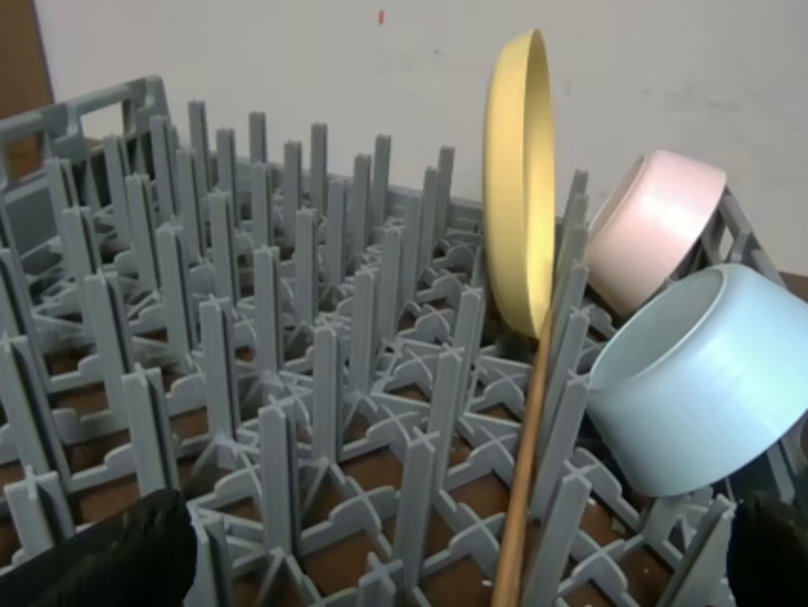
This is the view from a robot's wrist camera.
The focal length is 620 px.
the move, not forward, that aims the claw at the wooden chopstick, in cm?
right 2.0 centimeters, down 12.3 centimeters
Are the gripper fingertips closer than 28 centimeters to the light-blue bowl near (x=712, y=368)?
yep
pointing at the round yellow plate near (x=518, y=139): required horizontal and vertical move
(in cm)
right 3.1 centimeters, up 1.6 centimeters
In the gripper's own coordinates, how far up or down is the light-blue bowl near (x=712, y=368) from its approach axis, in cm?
down 5.4 centimeters
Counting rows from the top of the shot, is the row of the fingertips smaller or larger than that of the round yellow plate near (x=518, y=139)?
larger
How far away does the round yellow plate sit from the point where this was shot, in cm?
29.4 centimeters
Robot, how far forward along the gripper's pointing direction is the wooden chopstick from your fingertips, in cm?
8.9 centimeters
